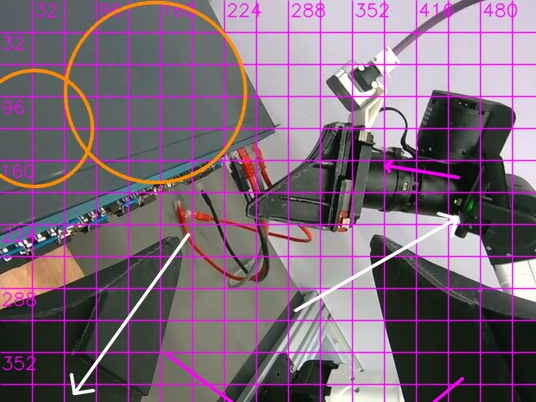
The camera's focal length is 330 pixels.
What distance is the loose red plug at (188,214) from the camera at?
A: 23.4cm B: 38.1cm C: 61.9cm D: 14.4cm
C: 61.9cm
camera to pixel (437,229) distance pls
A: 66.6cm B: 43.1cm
A: 66.6cm
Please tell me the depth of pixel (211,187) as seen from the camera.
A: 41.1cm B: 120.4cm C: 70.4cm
C: 70.4cm
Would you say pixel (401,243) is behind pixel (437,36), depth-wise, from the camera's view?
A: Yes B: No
A: Yes
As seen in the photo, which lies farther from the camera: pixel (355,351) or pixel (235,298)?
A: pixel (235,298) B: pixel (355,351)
B: pixel (355,351)
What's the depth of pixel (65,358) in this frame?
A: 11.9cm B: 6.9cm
B: 6.9cm
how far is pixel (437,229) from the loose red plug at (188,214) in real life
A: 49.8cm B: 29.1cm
A: 49.8cm
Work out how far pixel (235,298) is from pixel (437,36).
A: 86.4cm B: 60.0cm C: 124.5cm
B: 60.0cm
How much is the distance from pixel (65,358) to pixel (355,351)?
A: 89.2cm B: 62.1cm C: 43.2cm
A: 89.2cm
